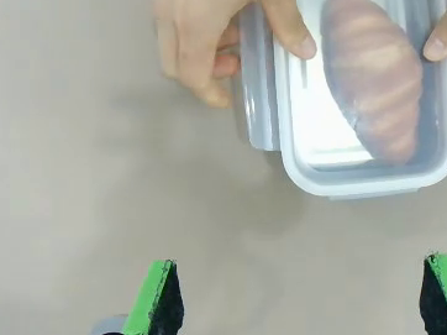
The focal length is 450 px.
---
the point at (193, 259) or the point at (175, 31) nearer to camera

The point at (175, 31)

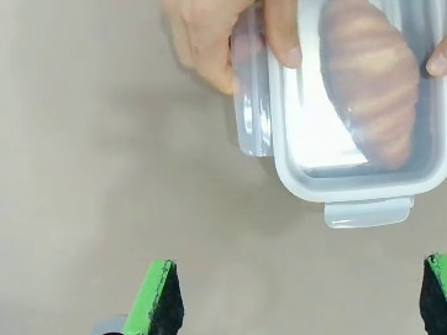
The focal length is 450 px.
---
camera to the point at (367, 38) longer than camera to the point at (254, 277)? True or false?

False

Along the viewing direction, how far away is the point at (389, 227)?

Approx. 365 millimeters

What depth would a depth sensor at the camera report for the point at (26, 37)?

Approx. 362 millimeters

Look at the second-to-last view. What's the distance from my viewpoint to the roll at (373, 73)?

Approx. 272 millimeters

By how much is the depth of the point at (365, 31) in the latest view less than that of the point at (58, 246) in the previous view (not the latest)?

102 millimeters

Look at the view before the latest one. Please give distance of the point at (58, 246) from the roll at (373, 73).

Approx. 300 millimeters

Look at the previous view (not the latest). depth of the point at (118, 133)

Approx. 368 millimeters

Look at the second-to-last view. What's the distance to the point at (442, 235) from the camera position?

Approx. 363 millimeters

